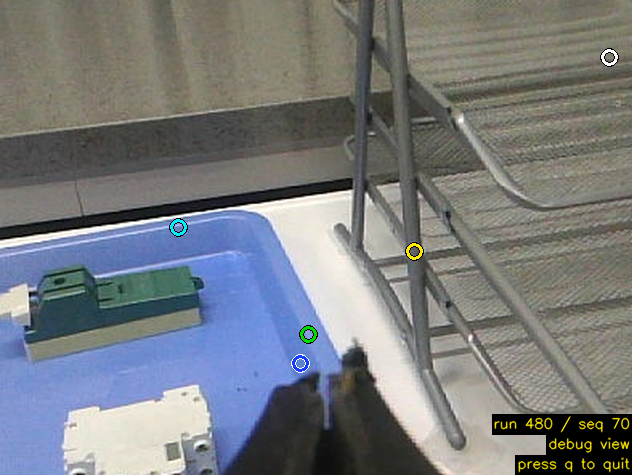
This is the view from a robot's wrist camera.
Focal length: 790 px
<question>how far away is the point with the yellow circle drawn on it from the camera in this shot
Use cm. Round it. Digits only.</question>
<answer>46</answer>
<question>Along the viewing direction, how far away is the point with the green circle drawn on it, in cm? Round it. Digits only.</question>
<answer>49</answer>
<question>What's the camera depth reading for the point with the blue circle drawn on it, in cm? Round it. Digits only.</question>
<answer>49</answer>
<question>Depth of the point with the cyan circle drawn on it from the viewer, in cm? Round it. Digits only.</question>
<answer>63</answer>
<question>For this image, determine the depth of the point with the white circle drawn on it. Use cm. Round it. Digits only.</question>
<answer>54</answer>
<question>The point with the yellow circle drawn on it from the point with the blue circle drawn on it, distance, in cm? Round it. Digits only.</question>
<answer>10</answer>
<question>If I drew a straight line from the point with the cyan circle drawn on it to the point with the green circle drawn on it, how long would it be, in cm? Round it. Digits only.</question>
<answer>19</answer>
